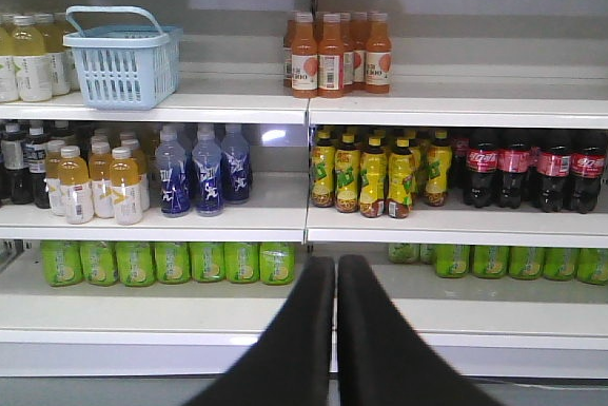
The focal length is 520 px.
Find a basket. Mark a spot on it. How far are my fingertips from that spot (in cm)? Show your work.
Where the fingertips would meet: at (333, 295), depth ≈ 12.0 cm
Basket: at (119, 80), depth ≈ 98.3 cm
Ahead = object depth − fingertip depth = 98.3 − 12.0 = 86.3 cm
Right of the fingertips ≈ -39.9 cm
Down from the fingertips ≈ -18.8 cm
Straight-line distance = √(ahead² + right² + down²) = √(86.3² + (-39.9)² + (-18.8)²) = 96.9 cm
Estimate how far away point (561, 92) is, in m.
1.38
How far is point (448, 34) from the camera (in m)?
1.46
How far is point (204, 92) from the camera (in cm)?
114.6
